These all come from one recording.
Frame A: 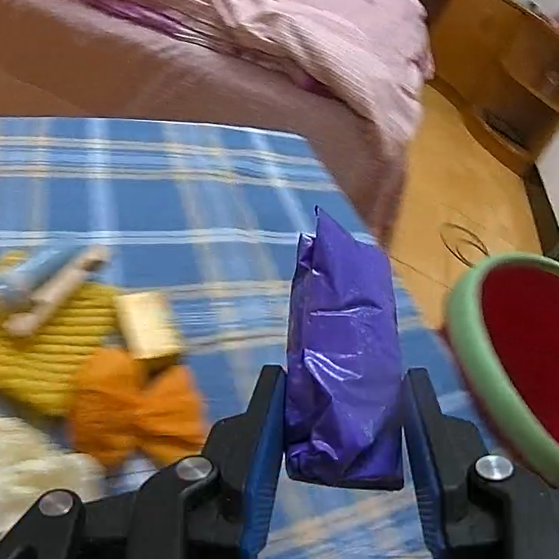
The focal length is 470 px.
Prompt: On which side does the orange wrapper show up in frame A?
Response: left

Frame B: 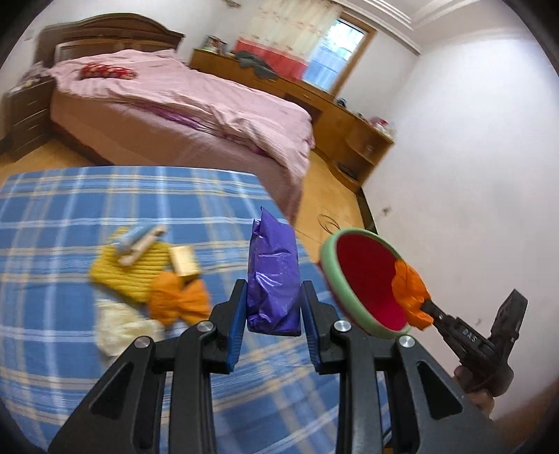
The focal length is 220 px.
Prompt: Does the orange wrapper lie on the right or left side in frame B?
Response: left

